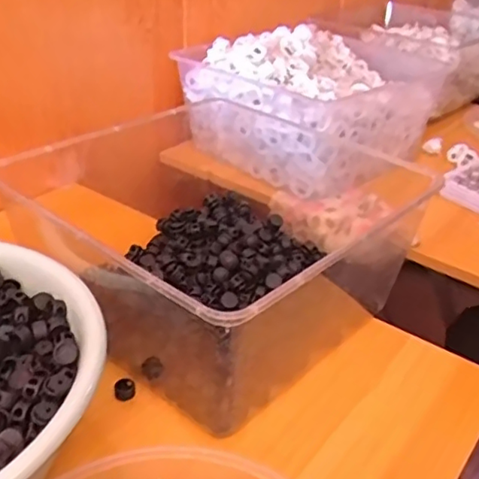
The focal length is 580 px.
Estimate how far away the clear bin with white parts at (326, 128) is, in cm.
87.3
